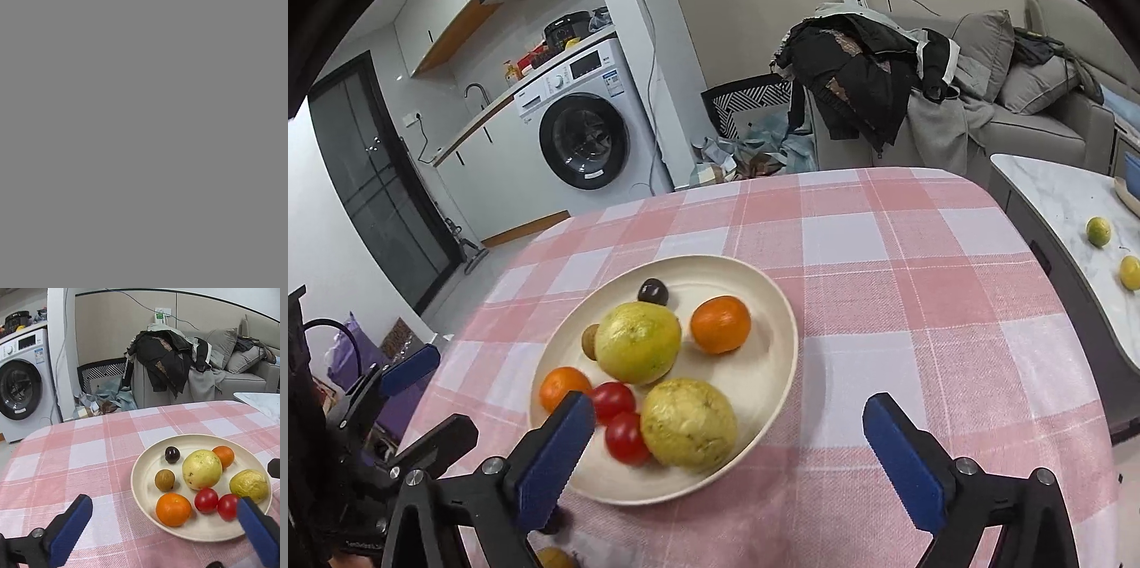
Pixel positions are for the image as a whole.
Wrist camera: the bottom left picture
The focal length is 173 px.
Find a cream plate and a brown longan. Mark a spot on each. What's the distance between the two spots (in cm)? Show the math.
Cream plate: at (140, 484), depth ≈ 22.9 cm
Brown longan: at (165, 480), depth ≈ 22.0 cm
Gap in the image plane ≈ 3.4 cm
Depth gap = 22.9 − 22.0 = 0.9 cm
Total distance = √(gap in the image plane² + depth gap²) = √(3.4² + 0.9²) = 3.5 cm
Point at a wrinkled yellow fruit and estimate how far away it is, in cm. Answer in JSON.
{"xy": [249, 485], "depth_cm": 18.7}
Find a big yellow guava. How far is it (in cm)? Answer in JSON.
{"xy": [202, 469], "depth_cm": 20.1}
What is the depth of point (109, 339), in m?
1.396
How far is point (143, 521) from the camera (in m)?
0.195
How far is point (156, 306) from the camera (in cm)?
131.6
